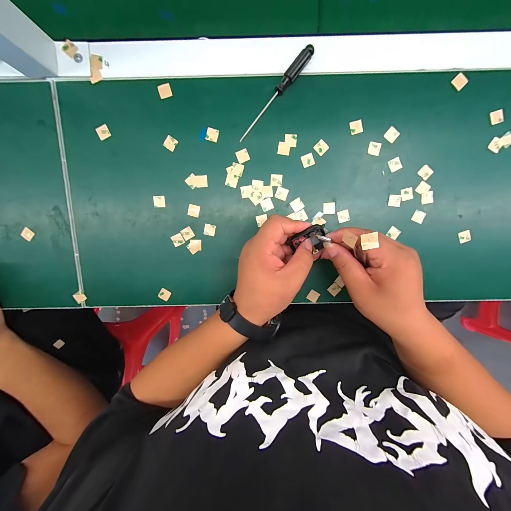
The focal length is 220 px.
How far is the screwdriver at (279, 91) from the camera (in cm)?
27.2
